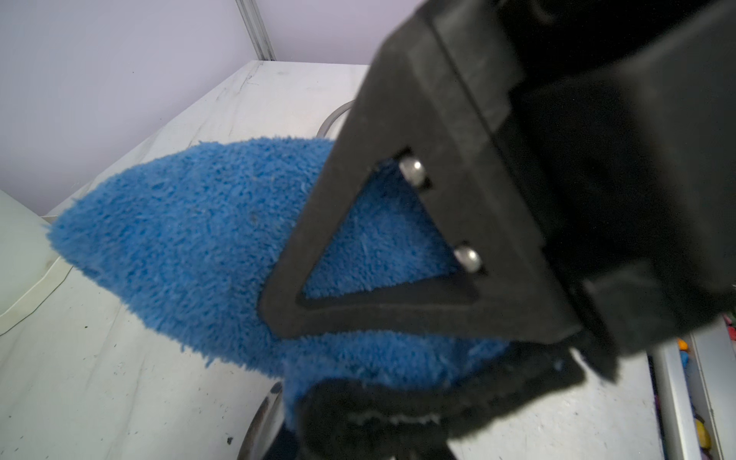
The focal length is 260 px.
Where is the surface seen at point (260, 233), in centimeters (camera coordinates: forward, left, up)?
(7.5, 2.9, -0.2)

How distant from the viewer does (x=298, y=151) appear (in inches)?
3.10

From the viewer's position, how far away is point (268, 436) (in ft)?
0.61

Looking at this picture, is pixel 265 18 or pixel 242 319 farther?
pixel 265 18

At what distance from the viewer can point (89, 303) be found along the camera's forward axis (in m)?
0.28

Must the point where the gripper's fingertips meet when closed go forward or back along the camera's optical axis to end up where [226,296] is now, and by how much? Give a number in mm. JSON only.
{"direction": "back", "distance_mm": 18}

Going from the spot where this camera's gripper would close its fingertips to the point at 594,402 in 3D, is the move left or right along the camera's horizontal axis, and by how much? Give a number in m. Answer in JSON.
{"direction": "right", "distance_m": 0.153}

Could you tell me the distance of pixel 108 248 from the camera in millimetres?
77

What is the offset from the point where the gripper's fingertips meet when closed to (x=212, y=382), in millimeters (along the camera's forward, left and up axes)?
(118, 123, -70)

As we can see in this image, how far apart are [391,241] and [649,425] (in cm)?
22.2

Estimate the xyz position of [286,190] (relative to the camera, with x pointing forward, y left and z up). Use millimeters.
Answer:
(74, 22, 10)

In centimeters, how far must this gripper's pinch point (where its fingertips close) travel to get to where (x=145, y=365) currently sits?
24.5

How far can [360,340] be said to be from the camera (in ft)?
0.25

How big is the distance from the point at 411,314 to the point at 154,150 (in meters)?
0.55

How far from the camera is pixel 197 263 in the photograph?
75mm

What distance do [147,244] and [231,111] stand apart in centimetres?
50.4

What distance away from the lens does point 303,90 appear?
1.650 feet

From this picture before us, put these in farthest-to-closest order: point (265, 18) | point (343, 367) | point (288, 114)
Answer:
point (265, 18)
point (288, 114)
point (343, 367)

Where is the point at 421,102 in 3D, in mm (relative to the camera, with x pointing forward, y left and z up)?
(45, -10, 20)

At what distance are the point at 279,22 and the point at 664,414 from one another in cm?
82.7

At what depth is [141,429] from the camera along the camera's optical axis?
20.0 cm

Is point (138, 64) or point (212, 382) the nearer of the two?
point (212, 382)

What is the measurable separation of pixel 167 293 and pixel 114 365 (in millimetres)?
251

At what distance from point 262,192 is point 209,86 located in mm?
665

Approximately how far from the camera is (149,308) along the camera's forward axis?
0.07 metres

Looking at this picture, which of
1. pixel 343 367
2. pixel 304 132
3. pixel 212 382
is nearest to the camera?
pixel 343 367

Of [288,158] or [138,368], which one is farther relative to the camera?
[138,368]
